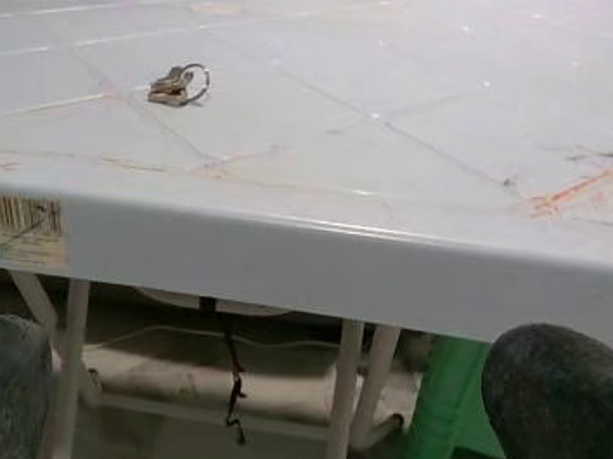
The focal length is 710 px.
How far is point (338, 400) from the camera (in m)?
0.803
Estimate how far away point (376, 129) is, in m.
0.369
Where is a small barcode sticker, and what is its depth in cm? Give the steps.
Position in the image: (26, 220)
Edge pixels: (29, 200), (29, 265)
Apparent size = 265 - 200 = 65 px
True size: about 2.8 cm
Distance = focal length * true size / apparent size = 710 * 2.8 / 65 = 30.6 cm
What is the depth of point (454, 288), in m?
0.263
